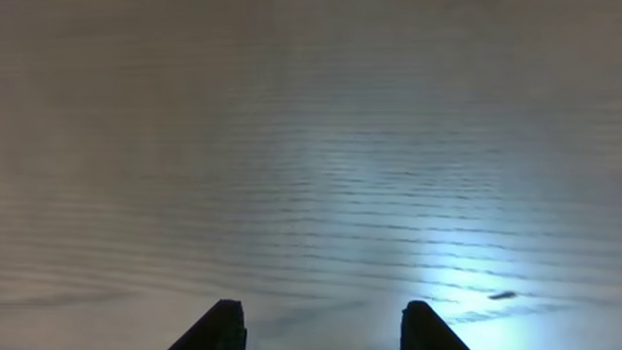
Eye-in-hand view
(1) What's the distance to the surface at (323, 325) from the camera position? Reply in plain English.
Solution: From the viewpoint of this photo, the surface at (323, 325) is 272mm away.
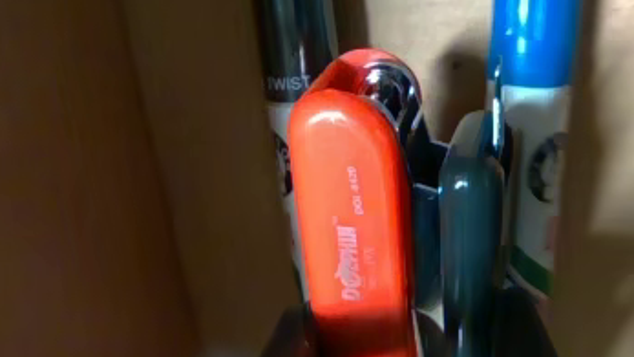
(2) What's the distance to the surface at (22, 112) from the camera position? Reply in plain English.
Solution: From the viewpoint of this photo, the surface at (22, 112) is 109mm away.
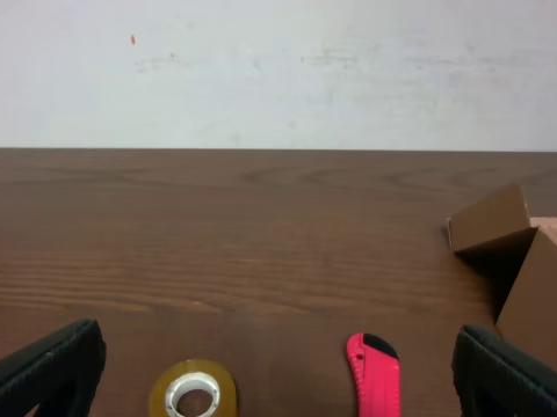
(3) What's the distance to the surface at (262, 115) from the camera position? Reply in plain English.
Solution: From the viewpoint of this photo, the surface at (262, 115) is 566mm away.
